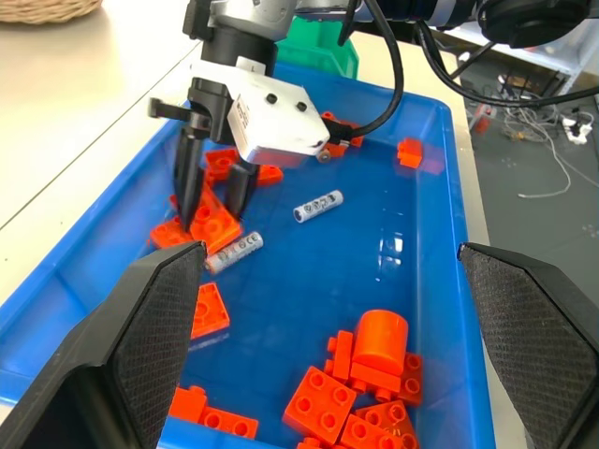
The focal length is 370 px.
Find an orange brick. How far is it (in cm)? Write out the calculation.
Pixel: (316, 412)
Endpoints: (294, 393), (343, 420)
Size in pixels = sqrt((343 - 294)^2 + (420 - 393)^2) = 56 px
Physical size ≈ 2.9 cm
Distance = focal length * physical size / size in pixels = 370 * 2.9 / 56 = 19.2 cm
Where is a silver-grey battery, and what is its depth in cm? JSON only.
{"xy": [331, 200], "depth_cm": 30.9}
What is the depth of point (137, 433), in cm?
6.4
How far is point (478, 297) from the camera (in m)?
0.09
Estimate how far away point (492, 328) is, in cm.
8.6
